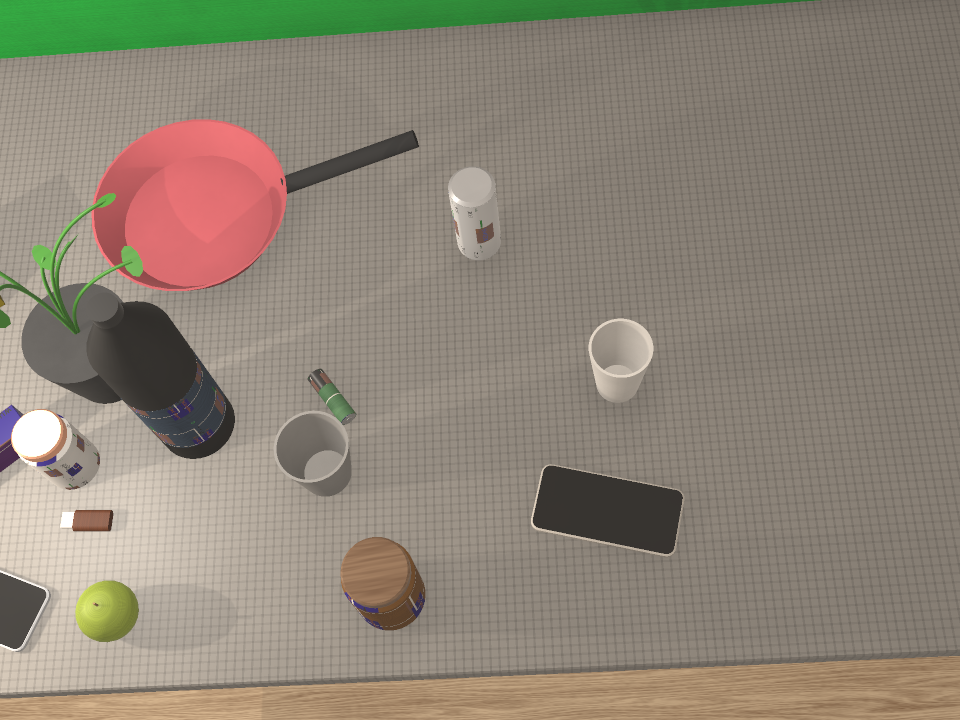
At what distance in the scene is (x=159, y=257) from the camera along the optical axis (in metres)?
1.48

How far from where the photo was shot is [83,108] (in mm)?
1584

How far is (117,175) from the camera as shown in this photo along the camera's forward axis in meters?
1.50

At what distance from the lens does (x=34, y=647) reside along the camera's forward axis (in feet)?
4.29

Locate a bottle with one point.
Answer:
[158,375]

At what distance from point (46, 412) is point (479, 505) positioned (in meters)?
0.48

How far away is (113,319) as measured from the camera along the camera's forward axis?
3.648 ft

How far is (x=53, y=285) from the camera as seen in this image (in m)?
1.24

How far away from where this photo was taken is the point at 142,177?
59.96 inches

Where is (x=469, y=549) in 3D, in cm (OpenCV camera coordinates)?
(-1.1, 20.7, 131.8)

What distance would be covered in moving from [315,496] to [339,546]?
0.07 metres

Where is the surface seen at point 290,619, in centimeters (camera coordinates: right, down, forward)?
(-20.4, 28.0, 130.1)

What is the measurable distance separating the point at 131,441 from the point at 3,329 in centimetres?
22.9

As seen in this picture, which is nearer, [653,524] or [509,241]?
[653,524]

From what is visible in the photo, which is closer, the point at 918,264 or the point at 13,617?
the point at 13,617

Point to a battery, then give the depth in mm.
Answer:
(331,396), 1377 mm

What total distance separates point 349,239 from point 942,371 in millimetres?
710

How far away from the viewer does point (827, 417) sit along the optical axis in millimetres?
1349

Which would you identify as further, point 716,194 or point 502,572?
point 716,194
